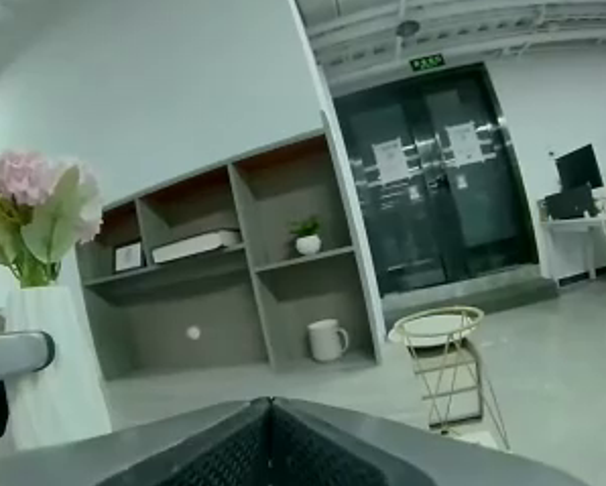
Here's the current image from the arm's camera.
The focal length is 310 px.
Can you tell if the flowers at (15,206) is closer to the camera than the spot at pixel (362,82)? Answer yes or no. yes
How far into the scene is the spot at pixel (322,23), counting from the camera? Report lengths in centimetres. roughly 229.2 cm
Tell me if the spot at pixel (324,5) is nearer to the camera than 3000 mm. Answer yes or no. yes
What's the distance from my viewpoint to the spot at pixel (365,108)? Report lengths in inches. roughly 134.7 in
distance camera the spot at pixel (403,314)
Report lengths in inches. roughly 128.0 in
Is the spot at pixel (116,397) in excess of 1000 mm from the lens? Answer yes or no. no
